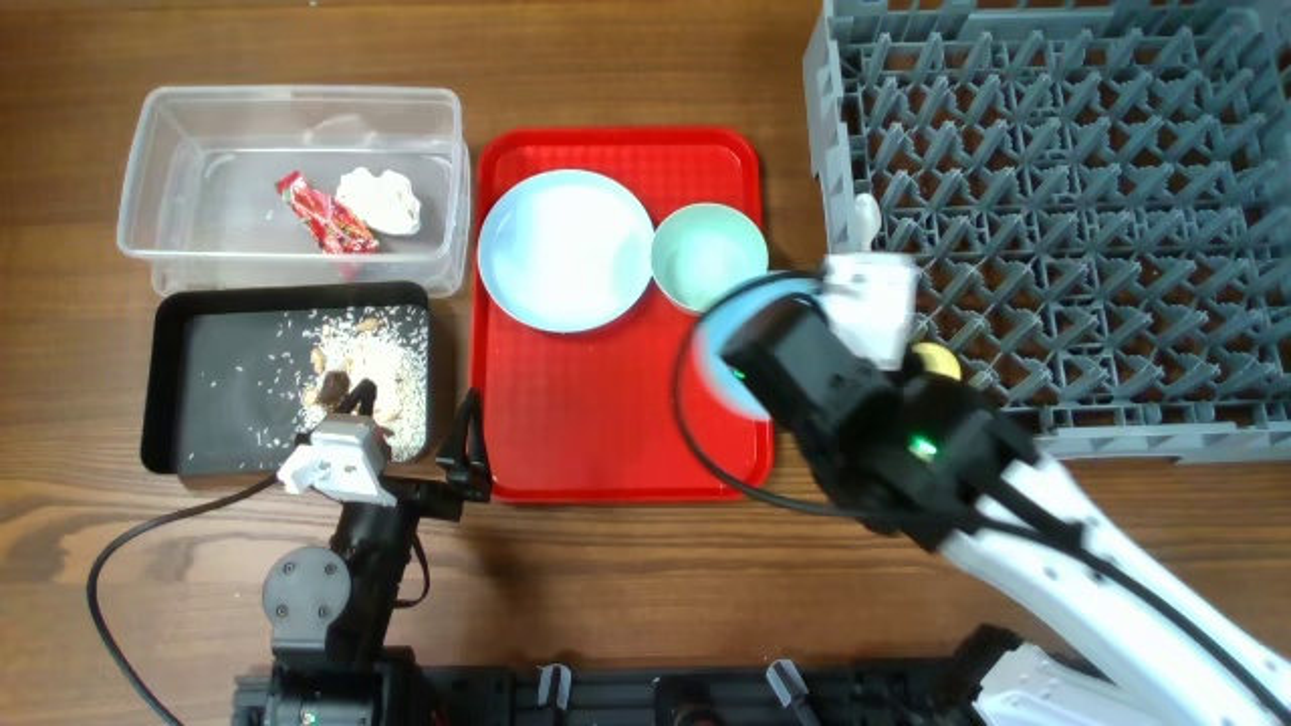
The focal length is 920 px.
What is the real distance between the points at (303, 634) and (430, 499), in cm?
13.3
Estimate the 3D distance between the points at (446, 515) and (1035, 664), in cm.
44.2
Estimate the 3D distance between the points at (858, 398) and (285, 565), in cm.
37.6
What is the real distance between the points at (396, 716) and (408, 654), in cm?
6.0
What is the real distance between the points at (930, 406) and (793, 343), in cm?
8.0
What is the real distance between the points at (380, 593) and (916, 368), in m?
0.410
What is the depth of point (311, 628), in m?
0.578
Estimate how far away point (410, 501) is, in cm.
68.1
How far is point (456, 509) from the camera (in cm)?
71.5
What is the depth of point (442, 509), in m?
0.692
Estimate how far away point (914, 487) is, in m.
0.452
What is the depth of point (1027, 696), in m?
0.628
